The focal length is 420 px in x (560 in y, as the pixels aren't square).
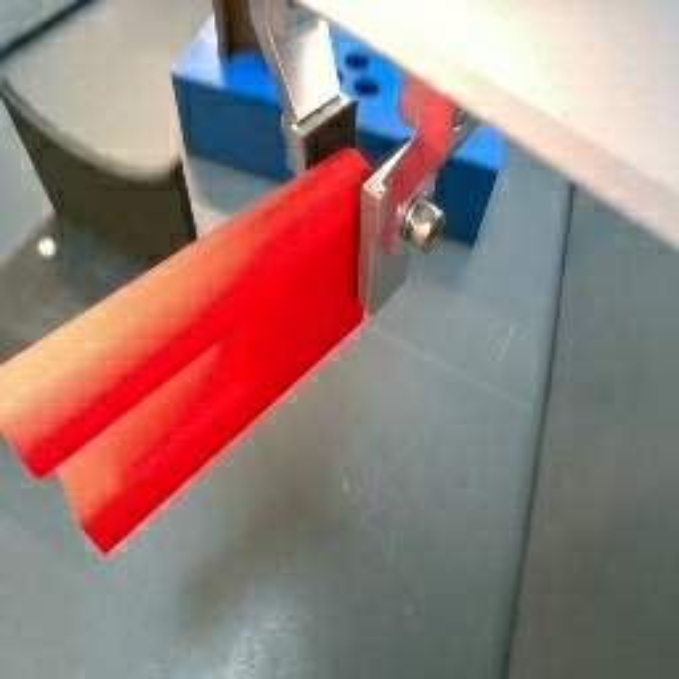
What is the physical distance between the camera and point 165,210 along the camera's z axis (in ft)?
0.74

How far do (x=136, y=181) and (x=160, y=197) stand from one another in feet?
0.05

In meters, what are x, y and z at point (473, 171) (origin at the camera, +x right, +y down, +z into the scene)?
(0.090, -0.080, 0.261)

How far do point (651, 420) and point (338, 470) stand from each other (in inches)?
5.78

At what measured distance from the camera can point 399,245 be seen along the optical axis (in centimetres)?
12.6

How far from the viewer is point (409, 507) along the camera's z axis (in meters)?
0.21

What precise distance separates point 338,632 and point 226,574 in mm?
55

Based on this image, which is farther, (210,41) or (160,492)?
(210,41)

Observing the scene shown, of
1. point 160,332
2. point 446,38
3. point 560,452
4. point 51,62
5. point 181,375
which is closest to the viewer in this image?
point 446,38

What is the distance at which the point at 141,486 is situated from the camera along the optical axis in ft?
0.36

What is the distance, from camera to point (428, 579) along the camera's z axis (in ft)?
0.64

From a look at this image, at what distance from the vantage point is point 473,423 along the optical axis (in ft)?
0.76

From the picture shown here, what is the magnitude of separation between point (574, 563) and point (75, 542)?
226mm

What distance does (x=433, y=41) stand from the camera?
0.06m

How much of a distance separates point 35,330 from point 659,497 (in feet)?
1.04

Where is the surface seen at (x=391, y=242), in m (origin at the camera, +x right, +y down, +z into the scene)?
(0.017, -0.021, 0.122)

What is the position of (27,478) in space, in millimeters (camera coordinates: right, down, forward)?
(-153, 53, 206)

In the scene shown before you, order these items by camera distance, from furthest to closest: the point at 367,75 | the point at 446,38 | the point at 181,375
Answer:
1. the point at 367,75
2. the point at 181,375
3. the point at 446,38

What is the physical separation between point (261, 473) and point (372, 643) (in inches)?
3.14

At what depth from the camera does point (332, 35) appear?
32.0 centimetres

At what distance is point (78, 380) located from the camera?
8.8 cm

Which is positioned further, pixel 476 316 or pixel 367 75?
pixel 367 75

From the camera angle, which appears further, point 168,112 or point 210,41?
point 168,112
